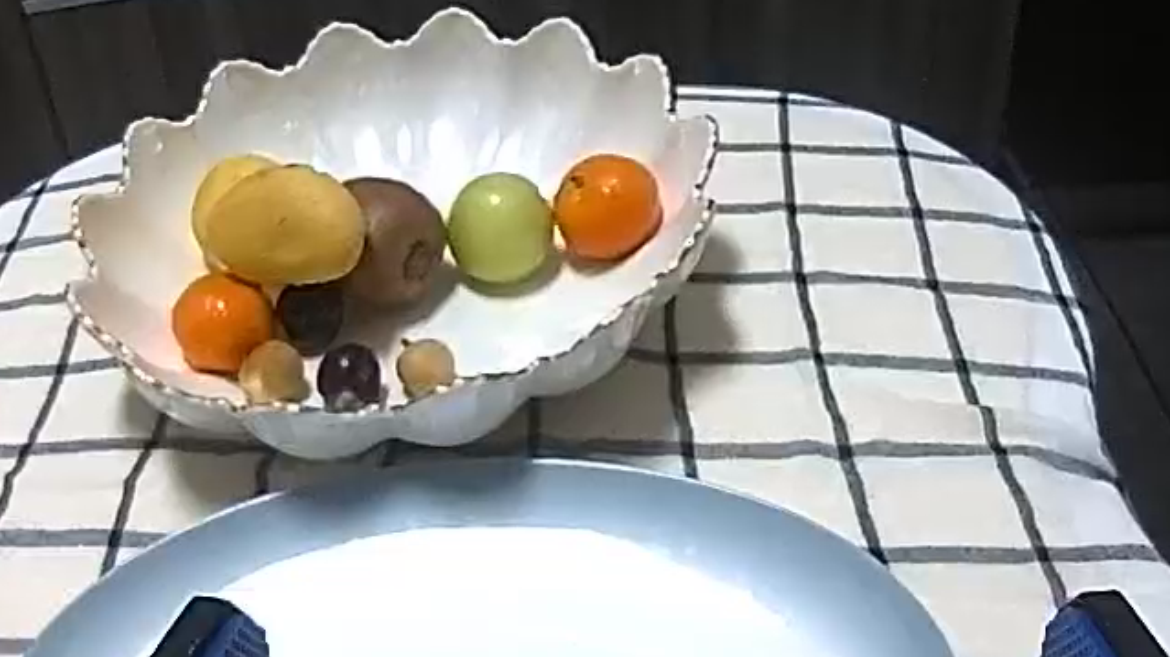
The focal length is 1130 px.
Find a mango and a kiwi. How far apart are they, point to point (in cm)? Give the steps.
Mango: at (279, 218), depth ≈ 44.4 cm
Kiwi: at (396, 236), depth ≈ 47.4 cm
Difference in the image plane ≈ 4.3 cm
Depth difference = 47.4 − 44.4 = 3.0 cm
Total distance = √(difference in the image plane² + depth difference²) = √(4.3² + 3.0²) = 5.2 cm
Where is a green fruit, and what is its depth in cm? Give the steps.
Position in the image: (497, 227)
Edge pixels: (500, 172), (500, 291)
Size in the image = 291 − 172 = 119 px
Actual size ≈ 5.3 cm
Distance from the camera = focal length × actual size / size in the image = 1130 × 5.3 / 119 = 50.3 cm
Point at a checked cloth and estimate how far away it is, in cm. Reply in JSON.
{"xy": [819, 355], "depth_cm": 48.2}
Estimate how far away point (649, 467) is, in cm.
43.9
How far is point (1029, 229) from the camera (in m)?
0.547
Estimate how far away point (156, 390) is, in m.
0.385
